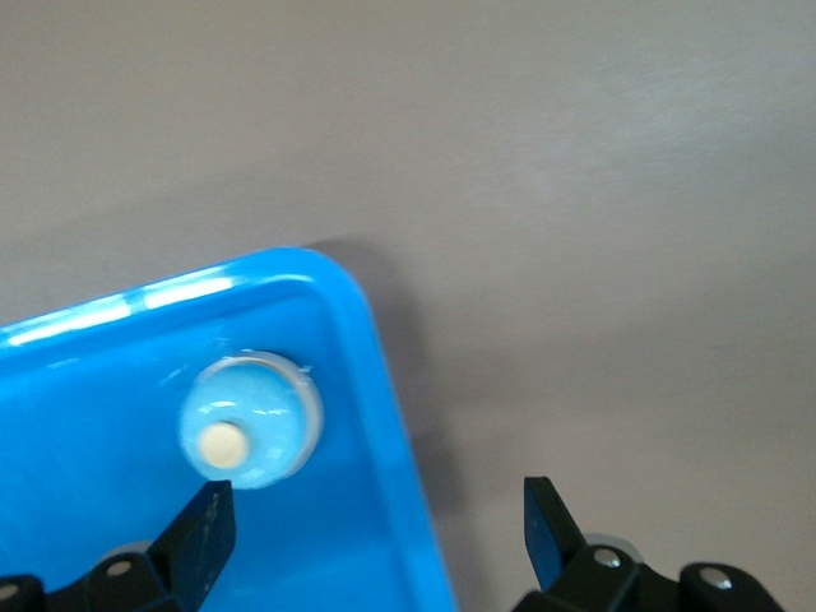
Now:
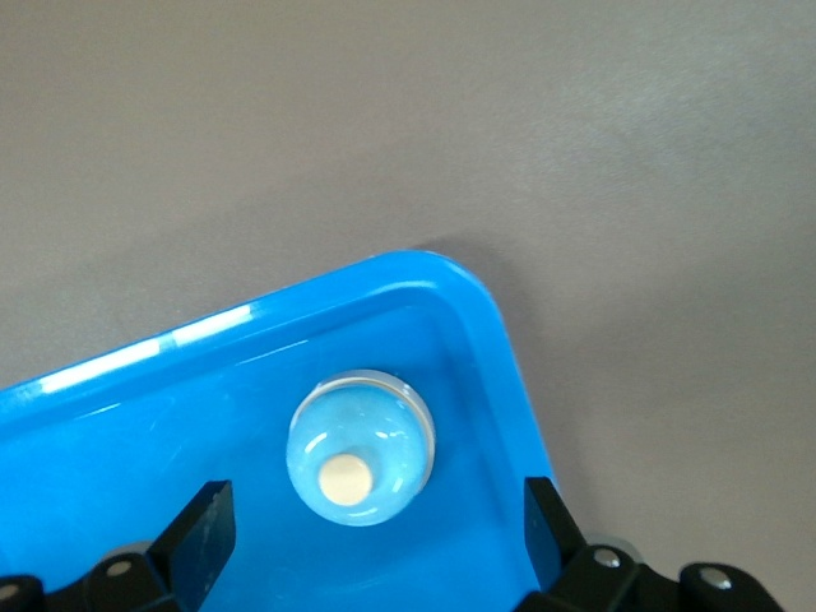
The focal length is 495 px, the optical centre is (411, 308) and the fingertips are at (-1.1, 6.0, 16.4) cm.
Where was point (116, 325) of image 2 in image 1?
[41, 297]
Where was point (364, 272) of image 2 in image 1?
[251, 263]
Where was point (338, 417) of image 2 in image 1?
[228, 391]
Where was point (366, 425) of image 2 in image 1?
[249, 401]
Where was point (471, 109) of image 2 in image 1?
[367, 124]
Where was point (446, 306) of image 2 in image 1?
[324, 300]
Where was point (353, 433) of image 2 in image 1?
[236, 407]
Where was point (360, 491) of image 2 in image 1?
[235, 457]
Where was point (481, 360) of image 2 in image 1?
[352, 351]
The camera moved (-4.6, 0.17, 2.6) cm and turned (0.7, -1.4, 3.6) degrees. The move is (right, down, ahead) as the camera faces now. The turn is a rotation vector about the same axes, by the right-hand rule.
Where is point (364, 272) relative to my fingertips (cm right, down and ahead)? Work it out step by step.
Match in image 1: (251, 263)
Lens distortion: small
With the camera's turn undone = (251, 263) rotated by (-0.7, 1.4, -3.6) degrees = (262, 279)
Parallax in x = 262 - 364 = -102 px
Pixels from centre = 262 - 411 = -149 px
Depth = (focal length * move right - pixels from centre * move ahead) / parallax = (495 * (-4.6) - (-149) * 2.6) / (-102) = (-2277 - (-387.4)) / (-102) = -1889.6 / (-102) = 18.5 cm
Right of the camera = (x - centre x) * depth / focal length = (364 - 411) * 18.5 / 495 = -1.8 cm
Down from the camera = (y - centre y) * depth / focal length = (272 - 308) * 18.5 / 495 = -1.3 cm
Offset = (right, down, depth) - fingertips = (-1.8, -1.3, 18.5) - (-1.1, 6.0, 16.4) = (-0.7, -7.3, 2.1) cm
Would the fingertips close on that exact spot? no
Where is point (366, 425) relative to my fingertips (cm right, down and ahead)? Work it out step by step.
Match in image 1: (249, 401)
Lens distortion: small
With the camera's turn undone = (249, 401) rotated by (-0.7, 1.4, -3.6) degrees = (268, 416)
Parallax in x = 268 - 366 = -98 px
Pixels from centre = 268 - 411 = -143 px
Depth = (focal length * move right - pixels from centre * move ahead) / parallax = (495 * (-4.6) - (-143) * 2.6) / (-98) = (-2277 - (-371.8)) / (-98) = -1905.2 / (-98) = 19.4 cm
Right of the camera = (x - centre x) * depth / focal length = (366 - 411) * 19.4 / 495 = -1.8 cm
Down from the camera = (y - centre y) * depth / focal length = (425 - 308) * 19.4 / 495 = 4.6 cm
Offset = (right, down, depth) - fingertips = (-1.8, 4.6, 19.4) - (-1.1, 6.0, 16.4) = (-0.7, -1.4, 3.0) cm
Would the fingertips close on that exact spot? no
